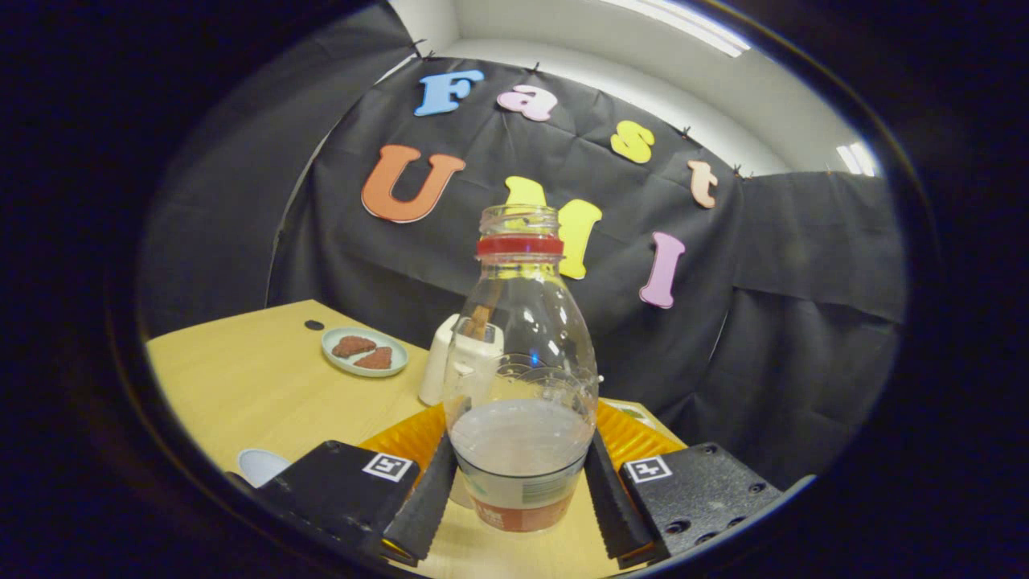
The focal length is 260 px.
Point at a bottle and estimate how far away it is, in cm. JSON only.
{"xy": [519, 372], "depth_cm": 7.8}
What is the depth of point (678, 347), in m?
0.903
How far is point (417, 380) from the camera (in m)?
0.485
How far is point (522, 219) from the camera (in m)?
0.084
